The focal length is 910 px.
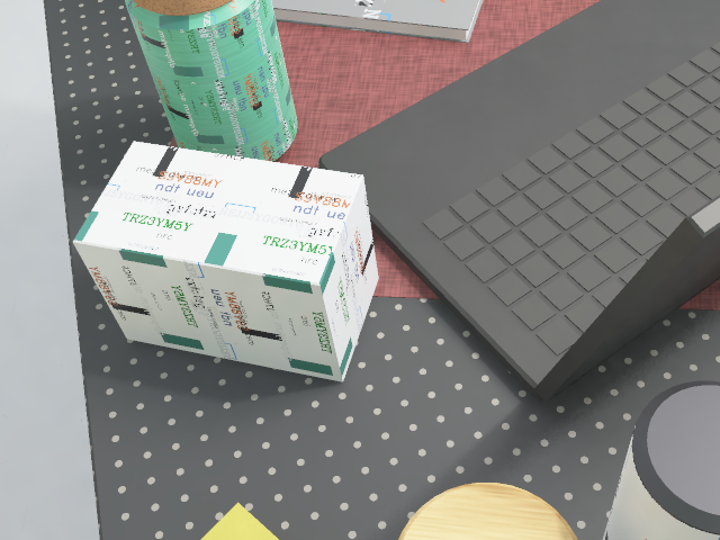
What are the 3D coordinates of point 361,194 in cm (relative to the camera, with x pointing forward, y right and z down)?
(43.9, 0.1, -3.6)

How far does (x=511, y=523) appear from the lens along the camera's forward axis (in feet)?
1.034

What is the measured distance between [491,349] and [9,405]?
985 millimetres

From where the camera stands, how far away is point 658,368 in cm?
45.1

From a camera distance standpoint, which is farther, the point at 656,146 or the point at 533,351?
the point at 656,146

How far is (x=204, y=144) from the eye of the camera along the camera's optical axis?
0.537m

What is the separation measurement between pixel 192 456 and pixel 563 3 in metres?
0.398

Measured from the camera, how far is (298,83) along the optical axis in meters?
0.608

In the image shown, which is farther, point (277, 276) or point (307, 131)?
point (307, 131)

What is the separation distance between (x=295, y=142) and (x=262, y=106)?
5.4 centimetres

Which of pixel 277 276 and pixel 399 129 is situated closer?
pixel 277 276

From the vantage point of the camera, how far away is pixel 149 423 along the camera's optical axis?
46.4 cm

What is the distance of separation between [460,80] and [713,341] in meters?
0.228

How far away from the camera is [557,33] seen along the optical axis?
595 millimetres

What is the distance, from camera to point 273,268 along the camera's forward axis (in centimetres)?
40.7

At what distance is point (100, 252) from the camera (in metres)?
0.430

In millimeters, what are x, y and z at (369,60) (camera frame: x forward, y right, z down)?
(615, 6, -141)
